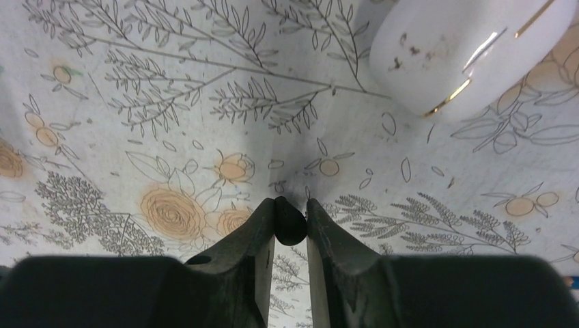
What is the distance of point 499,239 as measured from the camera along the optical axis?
146 millimetres

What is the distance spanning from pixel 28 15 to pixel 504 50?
0.180m

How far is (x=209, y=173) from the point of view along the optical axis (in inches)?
6.04

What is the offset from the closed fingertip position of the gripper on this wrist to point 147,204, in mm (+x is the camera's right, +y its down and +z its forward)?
(-84, 4, 23)

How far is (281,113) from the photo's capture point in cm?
13.0

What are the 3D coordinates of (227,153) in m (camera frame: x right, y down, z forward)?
(-0.032, -0.007, 0.145)

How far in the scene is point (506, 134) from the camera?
11.9 centimetres

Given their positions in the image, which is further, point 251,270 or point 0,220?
point 0,220

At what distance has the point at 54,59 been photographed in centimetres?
13.3

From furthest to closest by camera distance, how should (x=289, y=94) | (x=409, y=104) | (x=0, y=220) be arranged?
(x=0, y=220) → (x=289, y=94) → (x=409, y=104)

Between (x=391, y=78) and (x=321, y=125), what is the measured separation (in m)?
0.041

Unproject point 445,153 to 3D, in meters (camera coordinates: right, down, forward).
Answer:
(0.066, -0.006, 0.127)

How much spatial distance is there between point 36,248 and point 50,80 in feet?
0.472

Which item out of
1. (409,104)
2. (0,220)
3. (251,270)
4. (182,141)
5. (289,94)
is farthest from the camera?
(0,220)

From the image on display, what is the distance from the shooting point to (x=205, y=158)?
149 millimetres

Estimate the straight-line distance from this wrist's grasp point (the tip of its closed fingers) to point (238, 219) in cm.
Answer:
3.6

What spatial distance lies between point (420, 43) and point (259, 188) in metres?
0.098

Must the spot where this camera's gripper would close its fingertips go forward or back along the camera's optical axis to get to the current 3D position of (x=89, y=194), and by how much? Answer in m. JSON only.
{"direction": "forward", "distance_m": 0.026}

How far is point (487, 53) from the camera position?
0.276 feet

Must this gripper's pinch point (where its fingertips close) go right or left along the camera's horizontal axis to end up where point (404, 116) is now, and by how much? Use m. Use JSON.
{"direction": "right", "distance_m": 0.047}

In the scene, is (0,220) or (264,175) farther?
(0,220)

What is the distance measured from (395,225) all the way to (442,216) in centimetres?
2.3

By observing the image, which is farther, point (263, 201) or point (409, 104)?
point (263, 201)

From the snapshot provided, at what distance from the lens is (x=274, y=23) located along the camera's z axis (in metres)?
0.111

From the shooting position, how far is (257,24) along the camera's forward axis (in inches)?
4.43

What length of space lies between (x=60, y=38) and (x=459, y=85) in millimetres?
160

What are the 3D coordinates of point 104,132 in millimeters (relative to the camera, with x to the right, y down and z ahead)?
(-96, -18, 150)
